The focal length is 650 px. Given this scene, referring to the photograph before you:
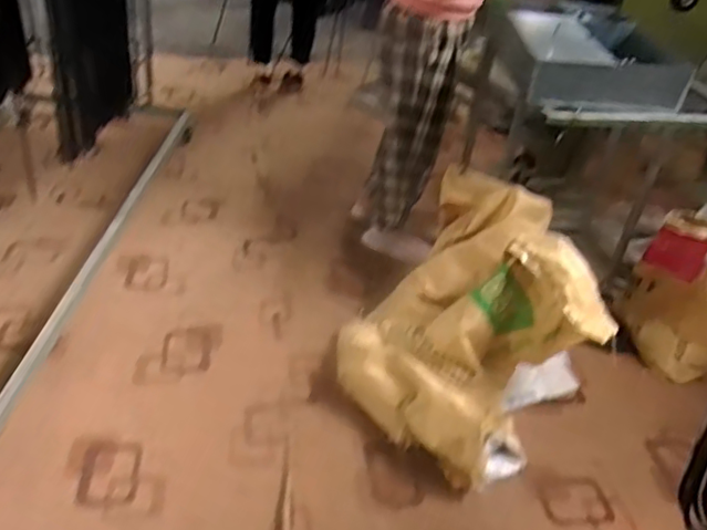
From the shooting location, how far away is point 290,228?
255.5 centimetres

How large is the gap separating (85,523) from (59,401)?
364 mm

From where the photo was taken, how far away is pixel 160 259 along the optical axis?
2225mm

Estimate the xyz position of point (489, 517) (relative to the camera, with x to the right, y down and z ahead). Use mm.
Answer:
(345, 642, 1667)

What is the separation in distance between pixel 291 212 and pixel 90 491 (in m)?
1.42

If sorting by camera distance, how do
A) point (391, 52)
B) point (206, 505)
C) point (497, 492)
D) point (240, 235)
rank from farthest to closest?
point (240, 235), point (391, 52), point (497, 492), point (206, 505)

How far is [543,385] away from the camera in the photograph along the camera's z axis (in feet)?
6.76

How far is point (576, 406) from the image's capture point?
2.02 meters

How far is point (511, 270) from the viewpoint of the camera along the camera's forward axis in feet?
5.59

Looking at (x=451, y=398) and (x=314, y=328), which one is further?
(x=314, y=328)

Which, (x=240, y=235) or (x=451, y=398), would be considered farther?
(x=240, y=235)

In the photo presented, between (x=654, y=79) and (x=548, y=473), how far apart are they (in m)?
1.10

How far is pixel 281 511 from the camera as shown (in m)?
1.54

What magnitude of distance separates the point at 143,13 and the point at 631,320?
2097mm

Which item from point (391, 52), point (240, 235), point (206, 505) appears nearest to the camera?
point (206, 505)

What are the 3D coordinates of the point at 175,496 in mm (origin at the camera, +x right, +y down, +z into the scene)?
(-433, 562, 1547)

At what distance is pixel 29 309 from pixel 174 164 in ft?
3.39

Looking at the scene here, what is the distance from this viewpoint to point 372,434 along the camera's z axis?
1765 millimetres

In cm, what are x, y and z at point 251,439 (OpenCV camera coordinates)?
(-27.3, 46.8, 171.6)

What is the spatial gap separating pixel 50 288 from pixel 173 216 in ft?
1.73

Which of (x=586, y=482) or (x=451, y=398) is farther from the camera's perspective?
(x=586, y=482)

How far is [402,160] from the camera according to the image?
2.18m

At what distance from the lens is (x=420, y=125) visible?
2.04 meters
